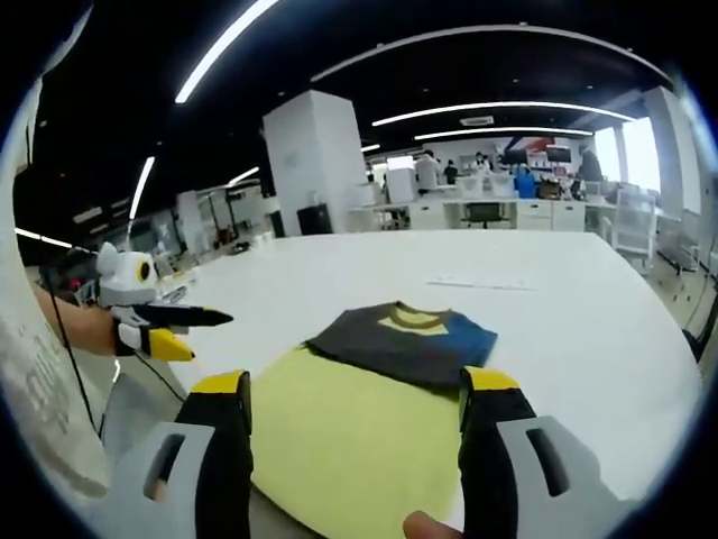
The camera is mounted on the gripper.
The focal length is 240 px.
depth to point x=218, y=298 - 81.2 cm
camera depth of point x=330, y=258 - 101.0 cm
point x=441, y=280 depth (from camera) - 62.0 cm
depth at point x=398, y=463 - 19.8 cm
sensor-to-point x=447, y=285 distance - 58.5 cm
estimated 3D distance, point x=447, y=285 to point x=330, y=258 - 55.4 cm
